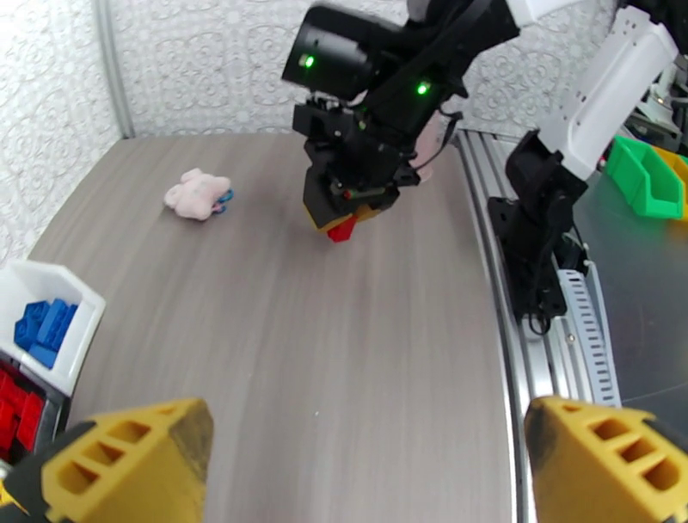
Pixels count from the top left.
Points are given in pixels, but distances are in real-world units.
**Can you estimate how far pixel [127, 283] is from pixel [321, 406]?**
10.9 inches

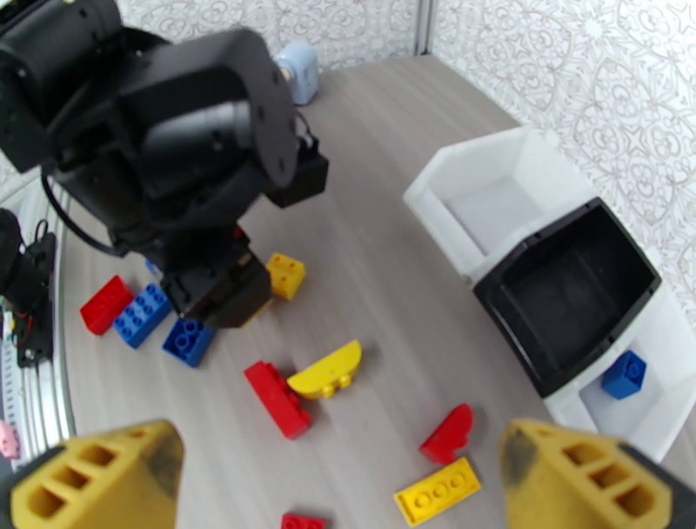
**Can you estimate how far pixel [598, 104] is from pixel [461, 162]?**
10.3 inches

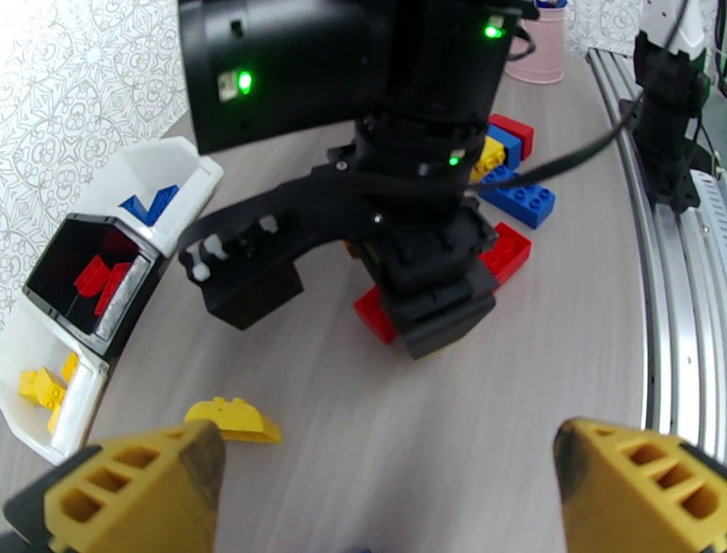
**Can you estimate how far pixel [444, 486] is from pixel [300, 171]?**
13.2 inches

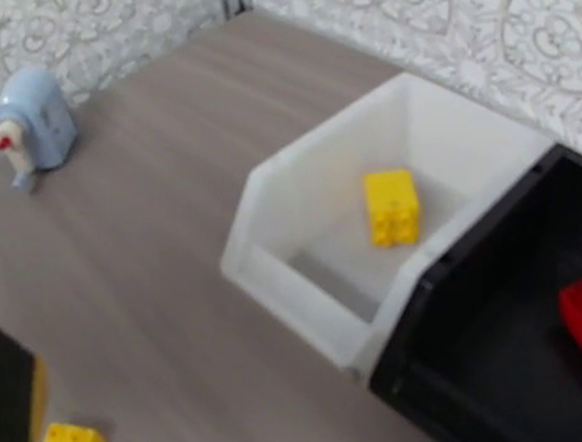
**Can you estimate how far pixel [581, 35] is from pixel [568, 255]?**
7.4 inches

